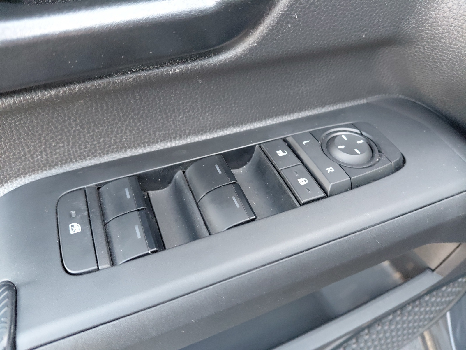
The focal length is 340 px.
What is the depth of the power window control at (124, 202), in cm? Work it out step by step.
Opposite edges: (101, 205), (141, 190)
Physical size ~ 2.2 cm
Size in the image = sqrt((141 - 101)**2 + (205 - 190)**2) = 43 px
Depth = focal length * physical size / size in the image = 340 * 2.2 / 43 = 17.4 cm
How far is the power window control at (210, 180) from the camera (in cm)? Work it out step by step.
Opposite edges: (189, 186), (228, 165)
Physical size ~ 2.5 cm
Size in the image = sqrt((228 - 189)**2 + (186 - 165)**2) = 44 px
Depth = focal length * physical size / size in the image = 340 * 2.5 / 44 = 19.3 cm
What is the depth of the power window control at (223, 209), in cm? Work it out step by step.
Opposite edges: (202, 216), (245, 198)
Physical size ~ 2.4 cm
Size in the image = sqrt((245 - 202)**2 + (216 - 198)**2) = 47 px
Depth = focal length * physical size / size in the image = 340 * 2.4 / 47 = 17.4 cm
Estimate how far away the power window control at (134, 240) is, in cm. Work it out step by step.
Opposite edges: (108, 244), (157, 227)
Physical size ~ 2.5 cm
Size in the image = sqrt((157 - 108)**2 + (244 - 227)**2) = 52 px
Depth = focal length * physical size / size in the image = 340 * 2.5 / 52 = 16.3 cm
